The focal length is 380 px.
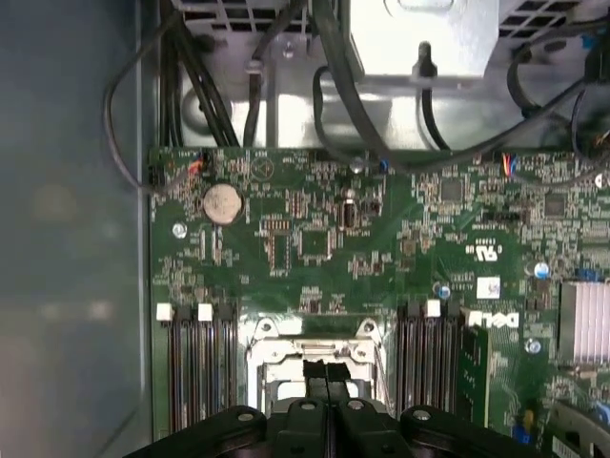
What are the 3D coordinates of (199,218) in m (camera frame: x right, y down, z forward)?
(-0.057, -0.008, 0.203)

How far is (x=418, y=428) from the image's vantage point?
0.102 meters

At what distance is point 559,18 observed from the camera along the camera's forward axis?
7.31 inches

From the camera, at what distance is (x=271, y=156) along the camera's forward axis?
0.664 feet

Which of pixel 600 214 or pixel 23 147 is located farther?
pixel 600 214

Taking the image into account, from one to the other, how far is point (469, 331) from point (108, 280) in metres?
0.176

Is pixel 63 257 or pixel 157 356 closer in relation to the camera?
pixel 63 257

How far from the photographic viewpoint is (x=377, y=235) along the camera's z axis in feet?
0.675

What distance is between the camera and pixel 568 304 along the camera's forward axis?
8.00 inches

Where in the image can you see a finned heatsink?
[585,320]

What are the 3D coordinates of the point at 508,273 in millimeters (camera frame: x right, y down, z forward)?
(113, 22, 208)

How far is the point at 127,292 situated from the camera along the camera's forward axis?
0.183 m

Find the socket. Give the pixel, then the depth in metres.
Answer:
(326, 349), 0.201 metres

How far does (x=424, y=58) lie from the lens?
120 mm

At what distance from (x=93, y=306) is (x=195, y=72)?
0.132 m

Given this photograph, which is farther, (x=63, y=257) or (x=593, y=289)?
(x=593, y=289)

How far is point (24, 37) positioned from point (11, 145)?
0.034 m

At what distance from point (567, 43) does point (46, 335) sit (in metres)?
0.288

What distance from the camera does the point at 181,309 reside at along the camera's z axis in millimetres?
188
